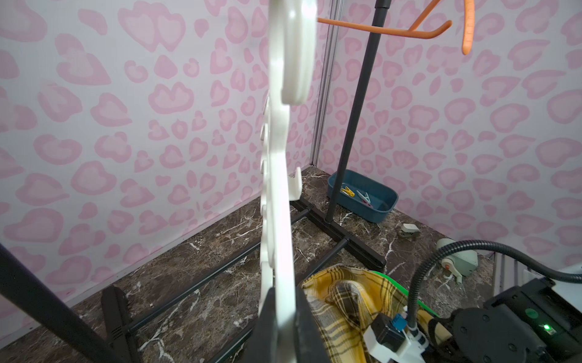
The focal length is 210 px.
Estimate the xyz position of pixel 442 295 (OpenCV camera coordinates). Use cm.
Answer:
(39.1, 27.7, 54.3)

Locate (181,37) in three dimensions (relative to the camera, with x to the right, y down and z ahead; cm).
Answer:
(-24.1, -29.6, 44.1)

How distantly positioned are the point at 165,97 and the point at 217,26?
0.204 m

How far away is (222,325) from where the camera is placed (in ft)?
1.458

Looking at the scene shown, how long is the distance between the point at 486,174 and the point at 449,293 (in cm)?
35.2

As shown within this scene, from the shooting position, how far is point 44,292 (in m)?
0.201

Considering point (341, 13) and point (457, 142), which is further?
point (341, 13)

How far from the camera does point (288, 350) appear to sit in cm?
7.1

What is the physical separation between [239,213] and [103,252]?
0.360 metres

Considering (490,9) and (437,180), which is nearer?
(490,9)

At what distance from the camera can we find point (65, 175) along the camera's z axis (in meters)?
0.382

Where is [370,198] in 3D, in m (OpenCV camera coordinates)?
(0.317, 0.063, 0.832)

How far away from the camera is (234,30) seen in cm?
52.1

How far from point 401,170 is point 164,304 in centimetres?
84.2

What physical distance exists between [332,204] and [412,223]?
0.335 m

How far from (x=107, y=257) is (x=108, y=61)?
0.425 m

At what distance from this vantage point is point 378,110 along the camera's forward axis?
2.544ft

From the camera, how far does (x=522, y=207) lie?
60.9 cm

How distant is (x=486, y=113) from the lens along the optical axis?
1.915 ft

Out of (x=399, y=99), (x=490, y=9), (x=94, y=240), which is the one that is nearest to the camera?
(x=94, y=240)

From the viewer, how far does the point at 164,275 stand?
517mm

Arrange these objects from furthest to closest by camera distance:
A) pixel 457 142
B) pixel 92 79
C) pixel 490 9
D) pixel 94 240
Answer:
pixel 457 142
pixel 490 9
pixel 94 240
pixel 92 79

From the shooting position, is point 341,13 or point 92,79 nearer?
point 92,79
